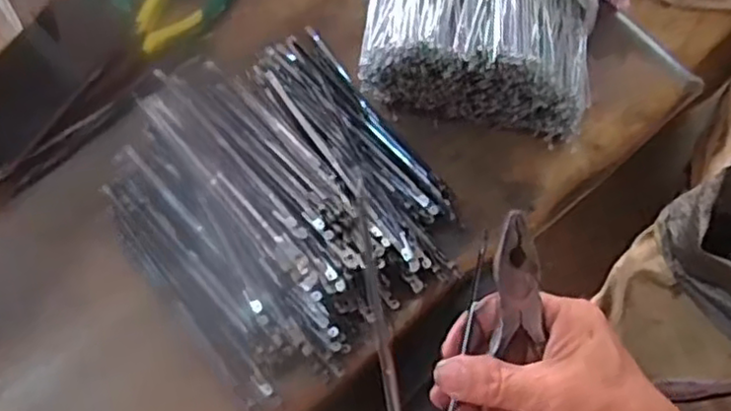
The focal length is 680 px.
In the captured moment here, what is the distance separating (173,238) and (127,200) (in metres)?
0.049

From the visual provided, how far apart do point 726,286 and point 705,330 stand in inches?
2.47

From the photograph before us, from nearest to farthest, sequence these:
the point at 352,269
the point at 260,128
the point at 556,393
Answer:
1. the point at 556,393
2. the point at 352,269
3. the point at 260,128

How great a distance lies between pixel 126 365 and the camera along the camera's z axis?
0.470 meters

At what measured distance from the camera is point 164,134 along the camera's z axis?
0.510m

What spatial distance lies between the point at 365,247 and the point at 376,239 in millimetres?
10

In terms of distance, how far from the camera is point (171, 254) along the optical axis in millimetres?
490

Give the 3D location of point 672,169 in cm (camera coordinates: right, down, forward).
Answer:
(54.7, -6.5, 117.8)

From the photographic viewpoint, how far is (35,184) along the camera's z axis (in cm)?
52.3

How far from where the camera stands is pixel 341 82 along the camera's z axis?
53.9 cm

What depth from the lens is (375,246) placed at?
0.447m

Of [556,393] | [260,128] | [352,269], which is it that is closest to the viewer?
[556,393]

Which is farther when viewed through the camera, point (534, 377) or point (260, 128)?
point (260, 128)

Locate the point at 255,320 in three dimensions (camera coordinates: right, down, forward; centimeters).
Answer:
(-7.3, 7.7, 45.7)

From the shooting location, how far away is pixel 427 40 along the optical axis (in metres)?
0.459

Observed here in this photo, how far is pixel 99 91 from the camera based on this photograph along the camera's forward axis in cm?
53.9

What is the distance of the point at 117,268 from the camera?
19.55 inches

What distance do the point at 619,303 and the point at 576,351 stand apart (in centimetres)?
37.1

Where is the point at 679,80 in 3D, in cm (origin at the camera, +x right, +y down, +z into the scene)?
(25.8, -10.3, 54.5)

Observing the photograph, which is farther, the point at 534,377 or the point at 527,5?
the point at 527,5

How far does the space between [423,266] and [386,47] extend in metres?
0.153

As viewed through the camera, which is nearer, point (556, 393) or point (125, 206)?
point (556, 393)

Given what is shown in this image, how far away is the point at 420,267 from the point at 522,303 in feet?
0.429
